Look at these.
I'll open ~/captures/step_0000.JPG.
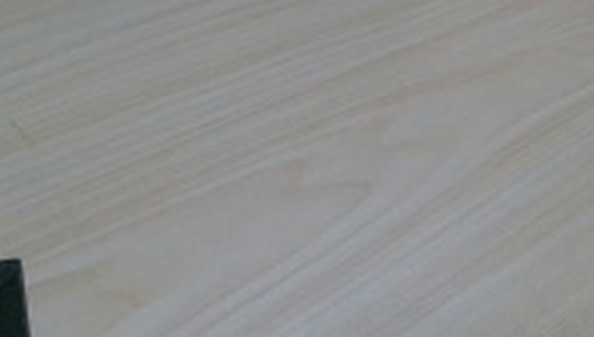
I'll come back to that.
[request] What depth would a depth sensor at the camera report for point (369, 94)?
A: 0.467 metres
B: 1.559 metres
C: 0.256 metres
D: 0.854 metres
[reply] C: 0.256 metres
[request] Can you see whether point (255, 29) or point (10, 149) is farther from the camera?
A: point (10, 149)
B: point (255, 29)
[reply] B: point (255, 29)
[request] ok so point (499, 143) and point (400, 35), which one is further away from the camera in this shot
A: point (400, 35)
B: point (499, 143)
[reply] A: point (400, 35)
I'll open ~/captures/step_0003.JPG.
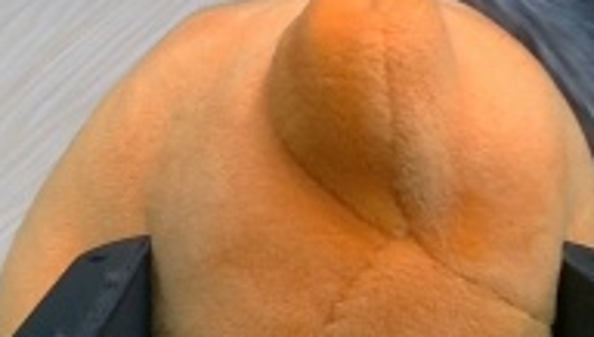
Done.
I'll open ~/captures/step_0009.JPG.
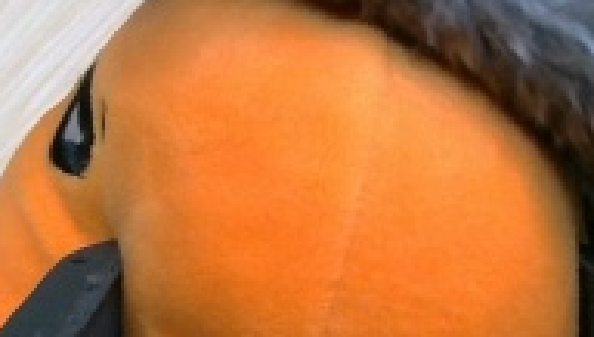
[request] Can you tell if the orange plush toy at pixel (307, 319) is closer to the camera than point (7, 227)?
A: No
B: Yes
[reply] B: Yes
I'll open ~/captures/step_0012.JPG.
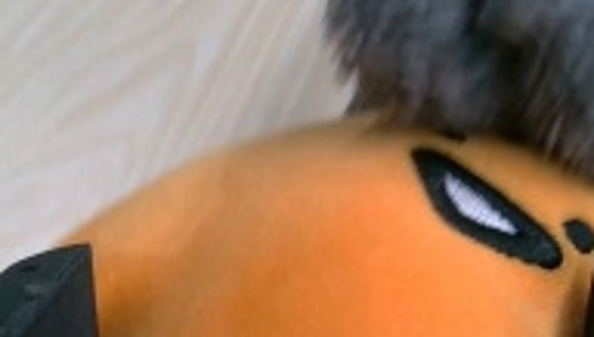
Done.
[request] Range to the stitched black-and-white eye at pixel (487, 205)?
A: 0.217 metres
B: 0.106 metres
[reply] B: 0.106 metres
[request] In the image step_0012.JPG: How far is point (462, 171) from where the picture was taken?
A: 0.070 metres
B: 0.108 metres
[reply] B: 0.108 metres
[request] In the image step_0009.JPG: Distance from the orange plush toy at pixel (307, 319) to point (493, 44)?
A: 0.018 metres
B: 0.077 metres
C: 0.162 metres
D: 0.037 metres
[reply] D: 0.037 metres
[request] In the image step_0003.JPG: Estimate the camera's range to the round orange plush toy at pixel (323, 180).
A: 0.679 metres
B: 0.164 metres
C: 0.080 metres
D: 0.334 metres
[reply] C: 0.080 metres
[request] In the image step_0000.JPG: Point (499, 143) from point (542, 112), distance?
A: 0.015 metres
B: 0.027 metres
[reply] B: 0.027 metres
